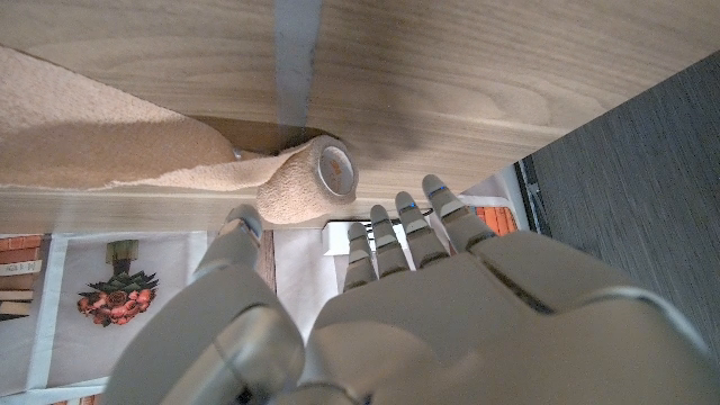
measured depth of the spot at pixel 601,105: 6.7in
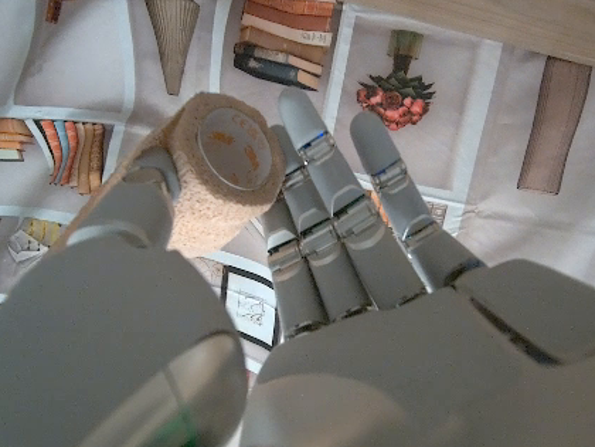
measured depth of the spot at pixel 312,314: 4.3in
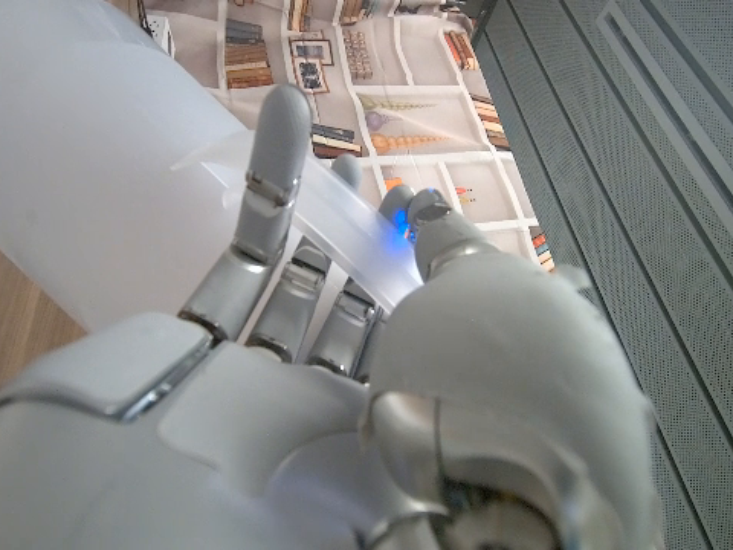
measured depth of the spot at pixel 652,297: 49.2in
